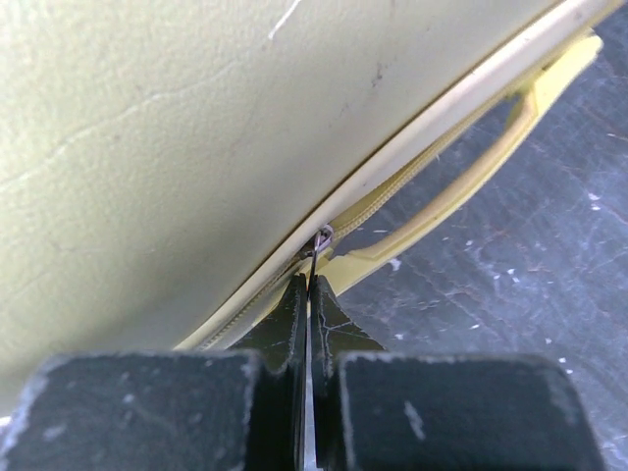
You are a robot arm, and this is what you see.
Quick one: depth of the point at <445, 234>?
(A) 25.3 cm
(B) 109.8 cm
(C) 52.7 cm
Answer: (A) 25.3 cm
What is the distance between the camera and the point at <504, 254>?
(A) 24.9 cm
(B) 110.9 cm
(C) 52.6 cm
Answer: (A) 24.9 cm
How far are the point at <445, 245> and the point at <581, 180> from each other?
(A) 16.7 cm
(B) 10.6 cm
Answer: (B) 10.6 cm
